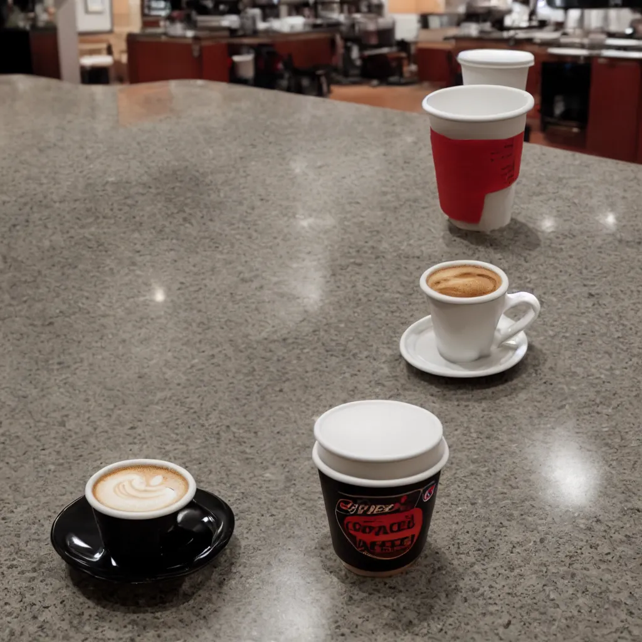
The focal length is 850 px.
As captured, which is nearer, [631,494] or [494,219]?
[631,494]

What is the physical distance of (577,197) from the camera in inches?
62.2

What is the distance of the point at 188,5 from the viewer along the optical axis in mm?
6133

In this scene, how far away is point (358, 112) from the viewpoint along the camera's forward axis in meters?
2.22

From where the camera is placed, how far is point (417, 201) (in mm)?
1592

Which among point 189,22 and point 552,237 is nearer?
point 552,237

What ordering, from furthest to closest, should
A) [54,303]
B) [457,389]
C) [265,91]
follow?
[265,91] → [54,303] → [457,389]

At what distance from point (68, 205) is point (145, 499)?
1.01m

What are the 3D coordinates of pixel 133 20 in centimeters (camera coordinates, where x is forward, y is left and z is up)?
(598, 132, 212)

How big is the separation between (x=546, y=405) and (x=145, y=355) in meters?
0.53

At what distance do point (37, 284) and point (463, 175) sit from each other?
693mm

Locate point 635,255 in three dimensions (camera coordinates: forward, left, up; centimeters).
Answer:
(135, -50, 10)

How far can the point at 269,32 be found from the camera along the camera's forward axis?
6.31m

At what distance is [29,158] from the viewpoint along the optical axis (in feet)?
5.93

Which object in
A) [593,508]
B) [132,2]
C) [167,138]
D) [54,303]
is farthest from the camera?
[132,2]

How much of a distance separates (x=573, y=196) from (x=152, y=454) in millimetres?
1006

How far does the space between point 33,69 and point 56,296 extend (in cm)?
325

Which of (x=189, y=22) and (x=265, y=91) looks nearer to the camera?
(x=265, y=91)

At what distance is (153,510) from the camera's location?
2.24ft

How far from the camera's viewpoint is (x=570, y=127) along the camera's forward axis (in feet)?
15.1

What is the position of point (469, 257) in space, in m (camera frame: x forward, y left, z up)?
(1.38, -0.24, 0.10)

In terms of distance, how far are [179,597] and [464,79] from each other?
1.07m

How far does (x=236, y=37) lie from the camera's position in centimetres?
587
